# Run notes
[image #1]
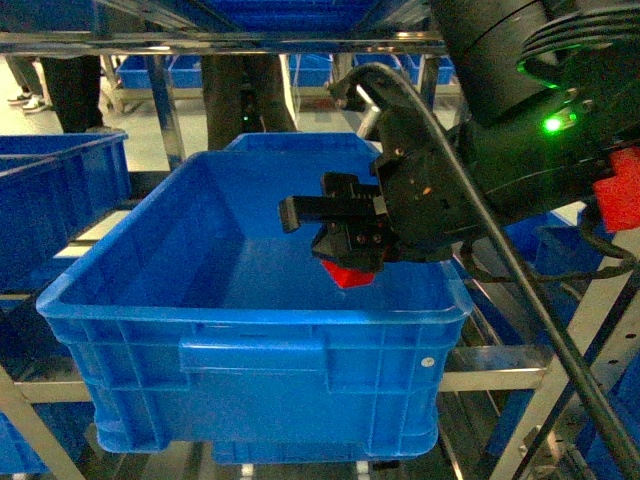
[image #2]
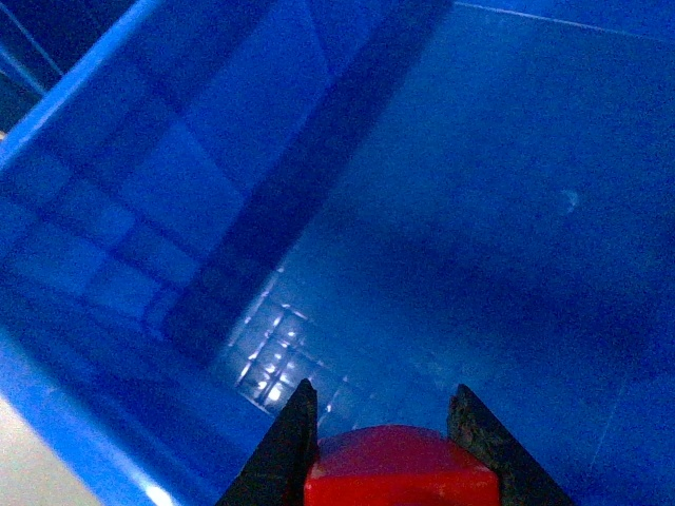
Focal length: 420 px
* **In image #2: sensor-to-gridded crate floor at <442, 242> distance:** 12 inches.
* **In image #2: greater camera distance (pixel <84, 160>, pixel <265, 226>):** Pixel <265, 226>.
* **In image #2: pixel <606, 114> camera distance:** 13 inches.
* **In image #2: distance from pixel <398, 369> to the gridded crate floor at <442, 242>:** 4 inches.
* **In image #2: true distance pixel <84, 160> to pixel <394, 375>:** 9 inches.
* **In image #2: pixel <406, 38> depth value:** 16 inches.
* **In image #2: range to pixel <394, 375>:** 11 inches.
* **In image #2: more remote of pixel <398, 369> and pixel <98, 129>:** Pixel <398, 369>.
